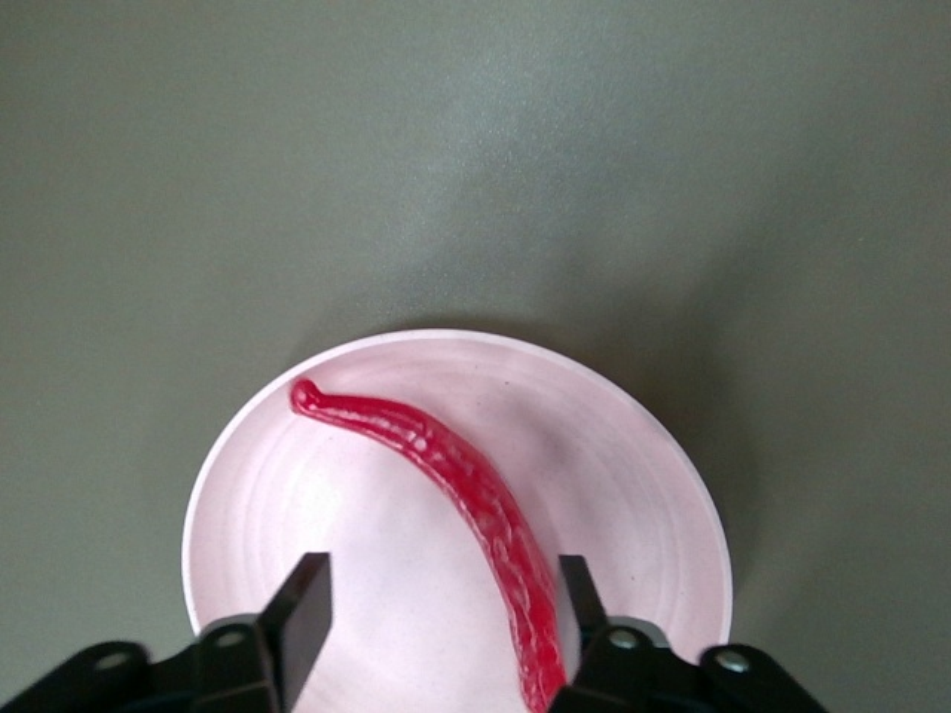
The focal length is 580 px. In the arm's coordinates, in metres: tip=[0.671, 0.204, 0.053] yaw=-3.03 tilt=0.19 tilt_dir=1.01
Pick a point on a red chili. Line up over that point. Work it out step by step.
Red chili: pixel (461, 498)
Going straight down, the gripper lands at: (466, 507)
Gap right in the image ≈ -0.002 m
Gap up in the image ≈ 0.003 m
Image right, in the arm's axes = (cos(yaw), sin(yaw)) = (cos(-3.03), sin(-3.03)) = (-0.994, -0.111)
Image up, in the arm's axes = (-sin(yaw), cos(yaw)) = (0.111, -0.994)
Move = gap right · image right + gap up · image up = -0.002 · (-0.994, -0.111) + 0.003 · (0.111, -0.994) = (0.002, -0.003) m
Target = tip + move = (0.671, 0.204) + (0.002, -0.003) = (0.673, 0.201) m
Distance to move = √(0.002² + (-0.003)²) = 0.004 m
Lined up before moving (within 0.02 m)? 0.004 < 0.02, so yes
